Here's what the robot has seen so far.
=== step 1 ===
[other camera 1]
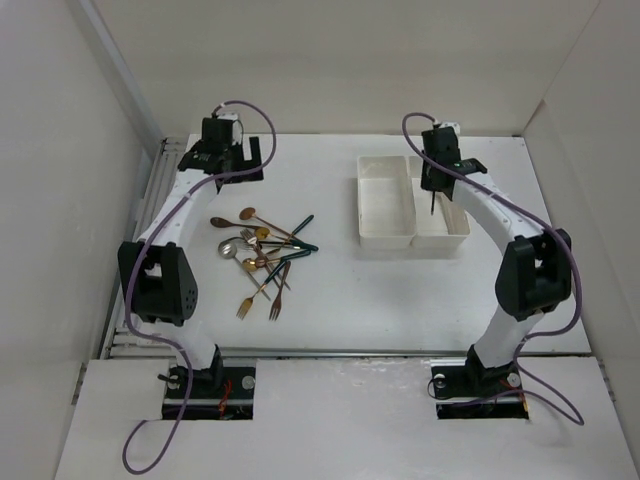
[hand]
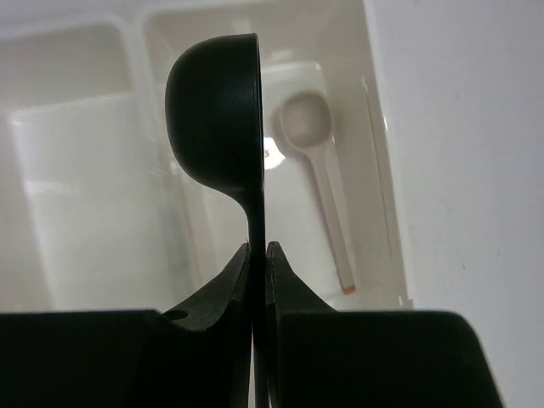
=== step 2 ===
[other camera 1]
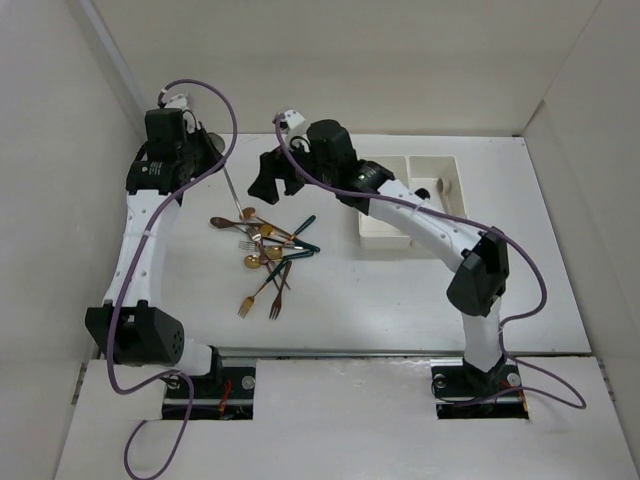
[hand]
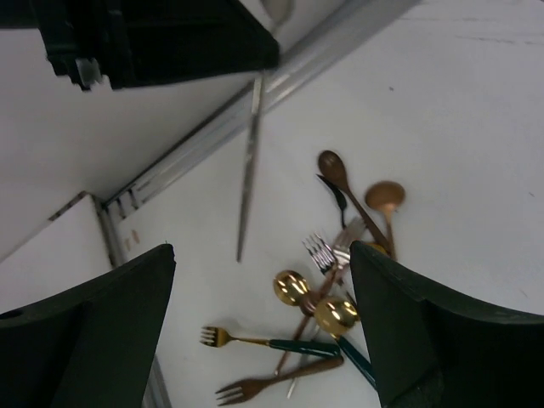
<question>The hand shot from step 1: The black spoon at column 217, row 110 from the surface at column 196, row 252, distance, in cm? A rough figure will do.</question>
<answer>20</answer>
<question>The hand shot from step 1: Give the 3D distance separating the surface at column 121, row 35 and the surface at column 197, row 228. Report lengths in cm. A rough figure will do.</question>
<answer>15</answer>
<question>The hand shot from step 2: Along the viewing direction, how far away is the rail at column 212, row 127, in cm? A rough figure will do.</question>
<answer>61</answer>
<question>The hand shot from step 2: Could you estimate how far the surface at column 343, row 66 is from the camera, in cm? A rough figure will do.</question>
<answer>52</answer>
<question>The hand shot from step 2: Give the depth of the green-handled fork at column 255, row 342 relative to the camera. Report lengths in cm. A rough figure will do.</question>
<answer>41</answer>
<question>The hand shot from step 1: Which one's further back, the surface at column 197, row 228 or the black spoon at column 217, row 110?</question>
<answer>surface at column 197, row 228</answer>
